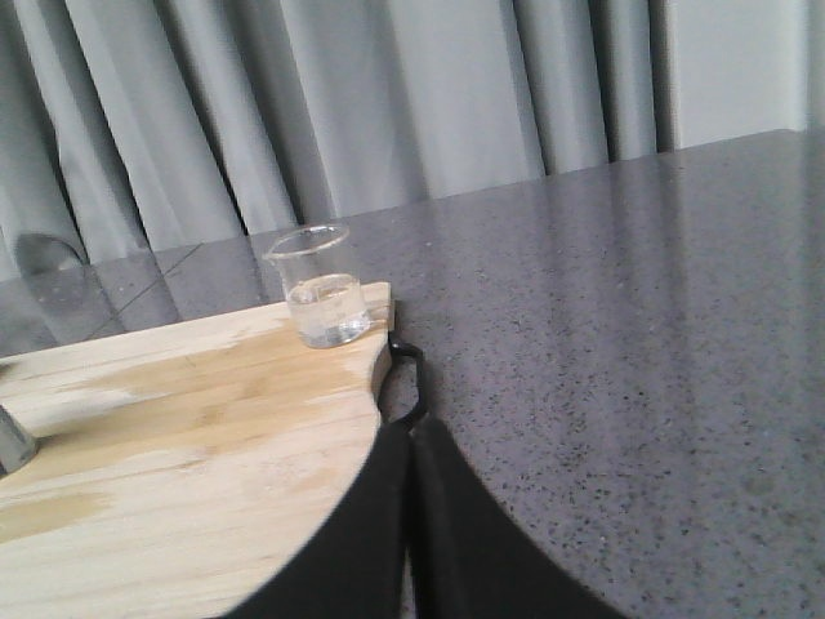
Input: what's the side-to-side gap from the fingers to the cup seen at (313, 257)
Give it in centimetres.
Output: 5.5 to the left
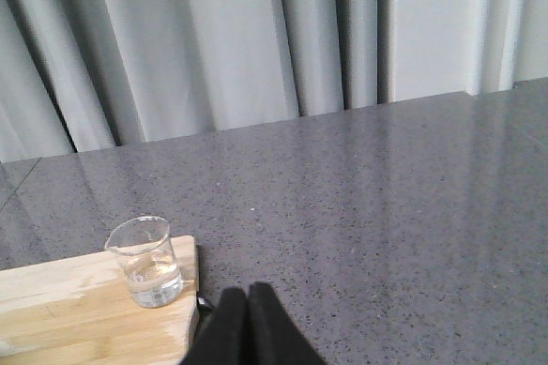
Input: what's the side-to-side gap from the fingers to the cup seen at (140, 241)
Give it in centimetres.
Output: 8.7 to the left
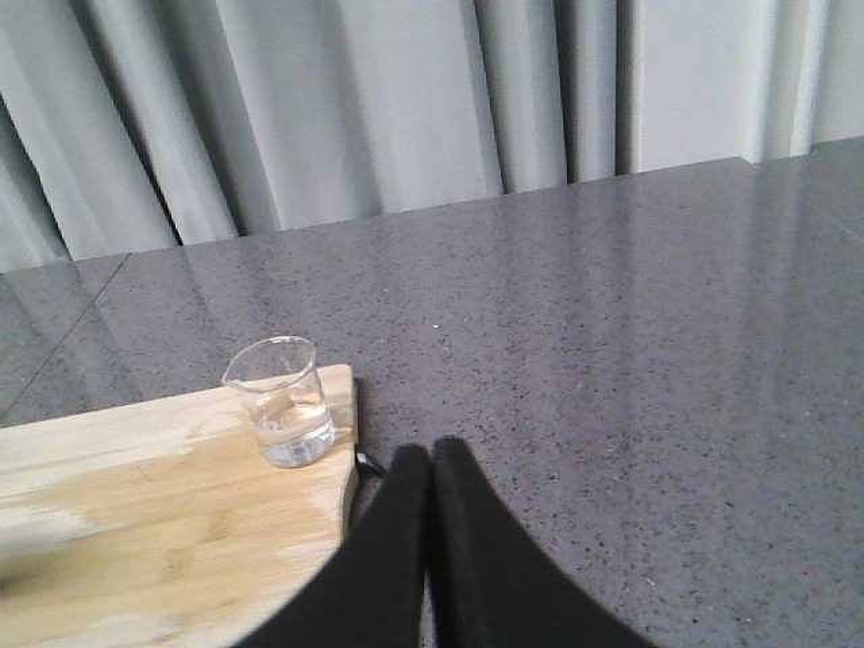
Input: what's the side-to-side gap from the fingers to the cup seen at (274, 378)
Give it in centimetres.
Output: 8.7 to the left
